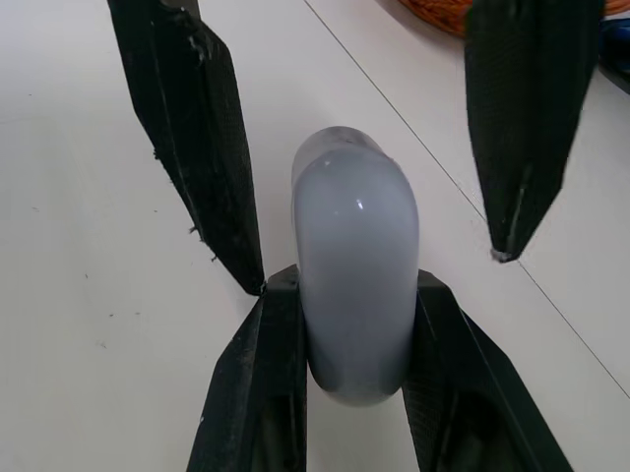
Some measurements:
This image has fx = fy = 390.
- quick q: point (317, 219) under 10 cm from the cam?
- Yes
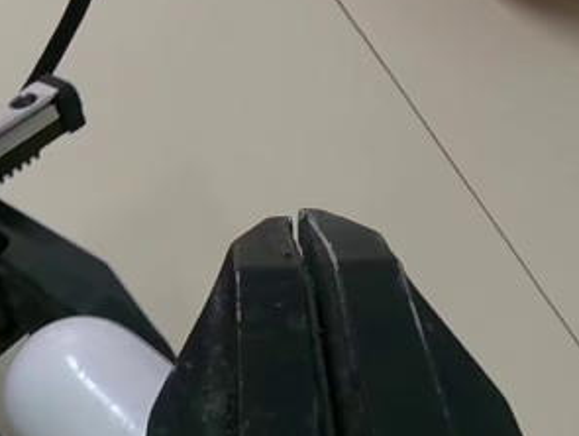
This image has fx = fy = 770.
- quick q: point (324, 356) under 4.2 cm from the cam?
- No
